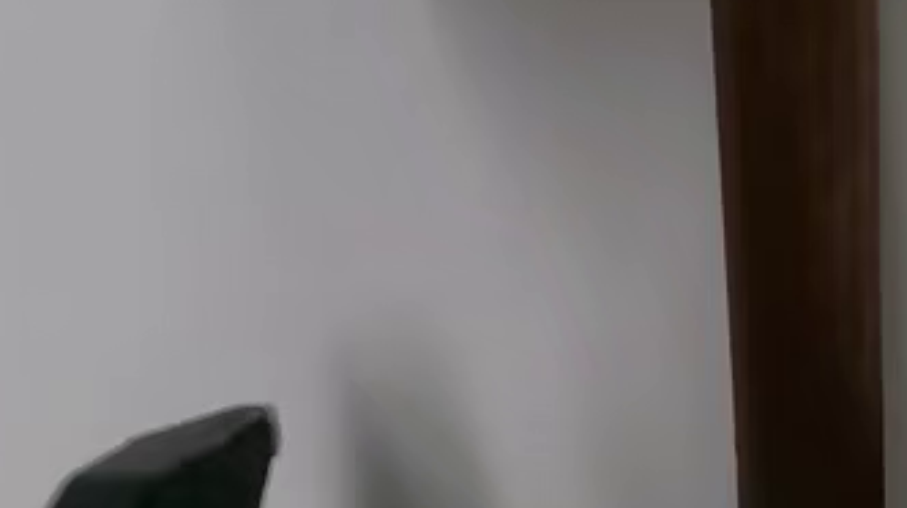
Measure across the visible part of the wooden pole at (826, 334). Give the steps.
True size ≈ 1.2 cm
Endpoints: (731, 338), (881, 332)
Size in pixels = sqrt((881 - 731)^2 + (338 - 332)^2) = 150 px
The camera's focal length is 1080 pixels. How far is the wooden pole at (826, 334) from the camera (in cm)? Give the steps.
Depth = focal length * true size / size in pixels = 1080 * 1.2 / 150 = 8.6 cm
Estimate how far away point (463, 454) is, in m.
0.12
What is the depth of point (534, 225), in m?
0.12
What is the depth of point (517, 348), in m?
0.12
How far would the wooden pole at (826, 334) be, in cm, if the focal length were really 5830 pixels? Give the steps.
Depth = focal length * true size / size in pixels = 5830 * 1.2 / 150 = 46.6 cm
